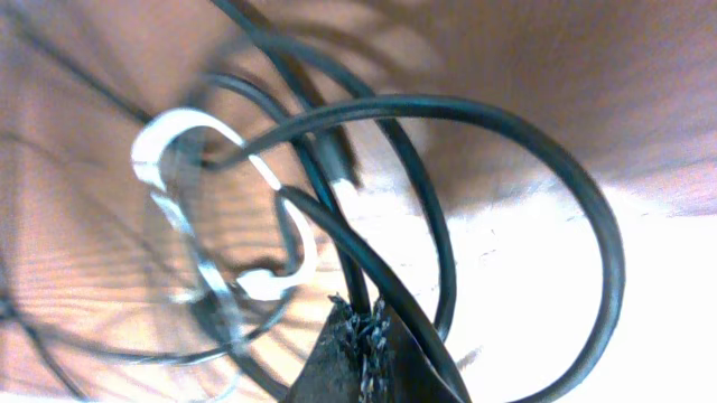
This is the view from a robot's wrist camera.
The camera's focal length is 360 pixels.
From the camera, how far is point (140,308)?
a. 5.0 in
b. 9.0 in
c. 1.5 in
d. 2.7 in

b

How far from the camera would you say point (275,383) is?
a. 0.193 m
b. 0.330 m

a

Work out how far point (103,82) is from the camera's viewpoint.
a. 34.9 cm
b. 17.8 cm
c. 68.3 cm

b

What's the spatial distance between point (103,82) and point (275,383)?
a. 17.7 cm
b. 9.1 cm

a

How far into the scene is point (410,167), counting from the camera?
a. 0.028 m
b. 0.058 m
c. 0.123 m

c

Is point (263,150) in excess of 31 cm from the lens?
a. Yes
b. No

b

